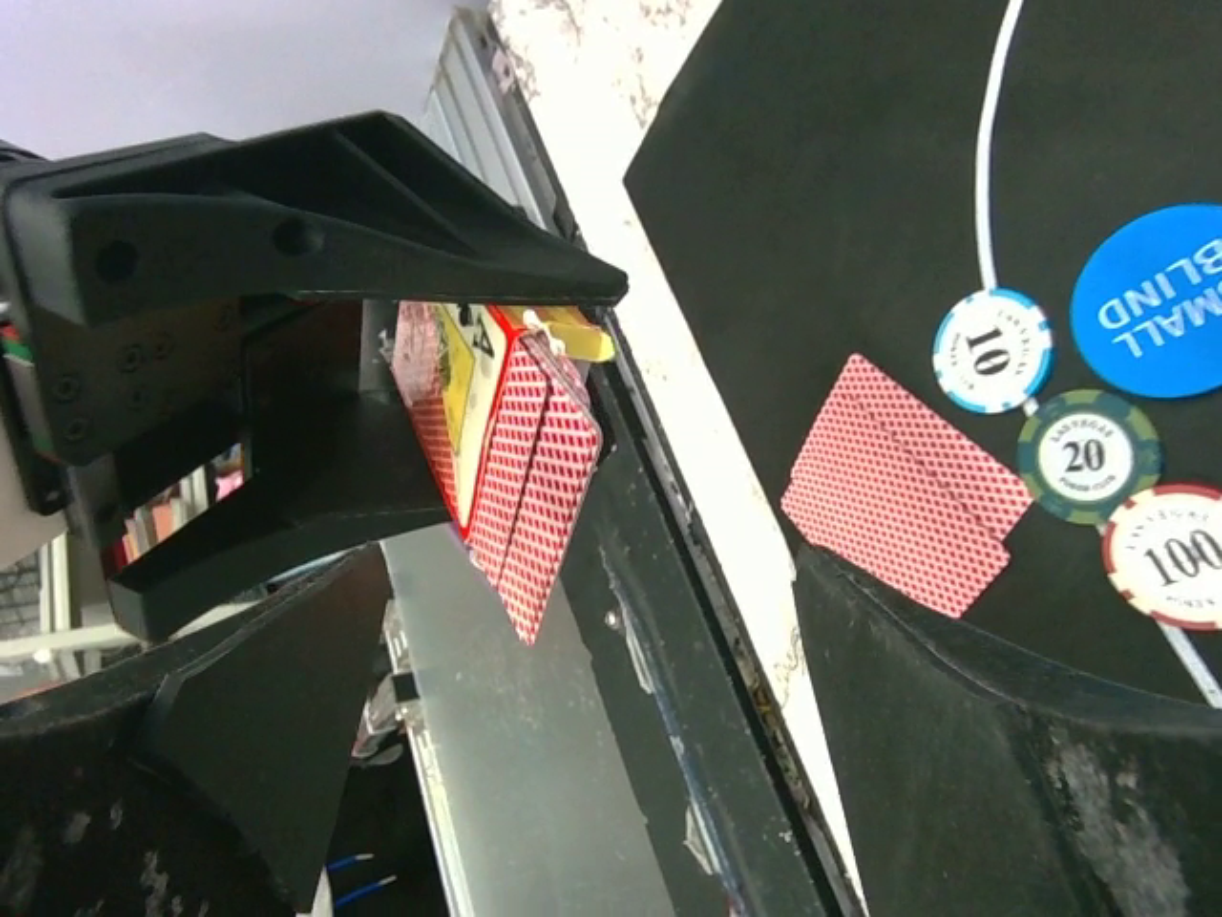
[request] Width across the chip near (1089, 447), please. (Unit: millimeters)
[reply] 38
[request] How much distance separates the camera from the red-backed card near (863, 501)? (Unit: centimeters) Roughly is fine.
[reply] 29
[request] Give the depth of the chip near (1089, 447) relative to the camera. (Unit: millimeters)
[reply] 219
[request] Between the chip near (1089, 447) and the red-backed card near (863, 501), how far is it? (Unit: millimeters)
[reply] 88
